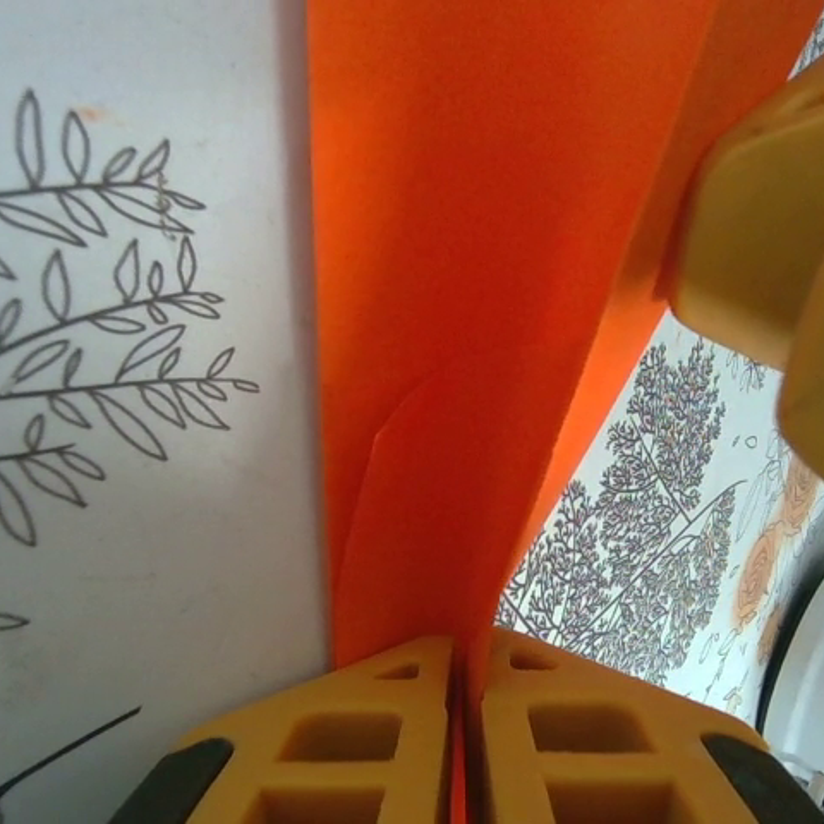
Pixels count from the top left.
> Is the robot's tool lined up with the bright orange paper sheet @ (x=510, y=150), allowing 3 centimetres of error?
no
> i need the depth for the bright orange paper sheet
7 centimetres
